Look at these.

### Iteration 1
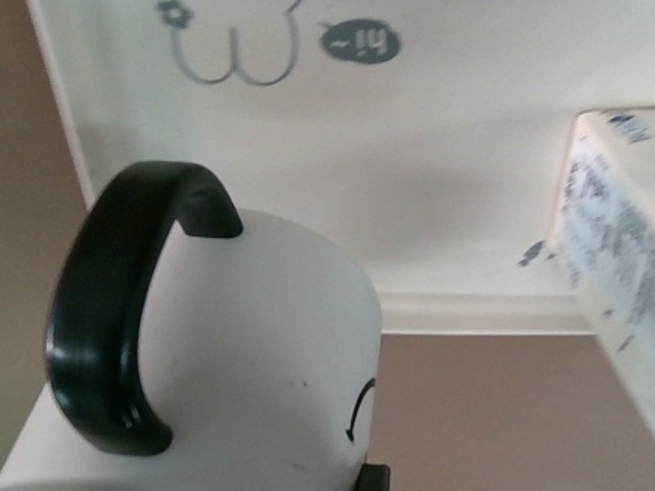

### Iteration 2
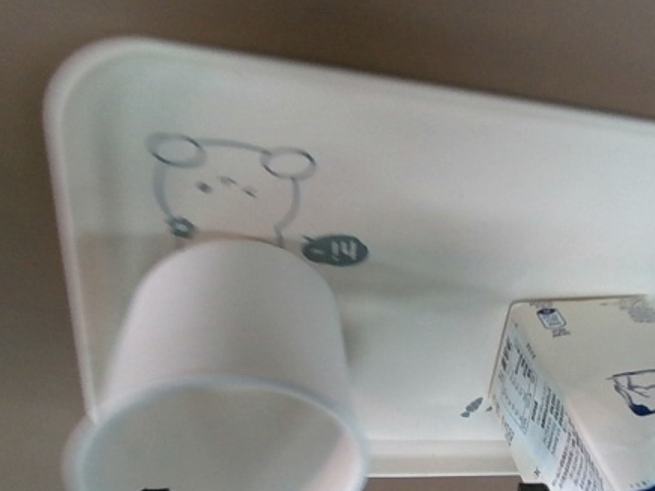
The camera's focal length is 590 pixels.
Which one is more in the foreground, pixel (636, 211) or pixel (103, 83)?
pixel (103, 83)
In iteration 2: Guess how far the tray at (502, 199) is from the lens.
9.7 inches
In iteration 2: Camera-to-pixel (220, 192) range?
9.3 inches
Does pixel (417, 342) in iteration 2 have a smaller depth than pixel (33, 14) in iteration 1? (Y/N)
N
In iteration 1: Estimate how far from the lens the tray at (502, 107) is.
8.9 inches
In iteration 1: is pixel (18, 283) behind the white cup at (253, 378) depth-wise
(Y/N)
Y
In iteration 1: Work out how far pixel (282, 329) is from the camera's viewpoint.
5.7 inches
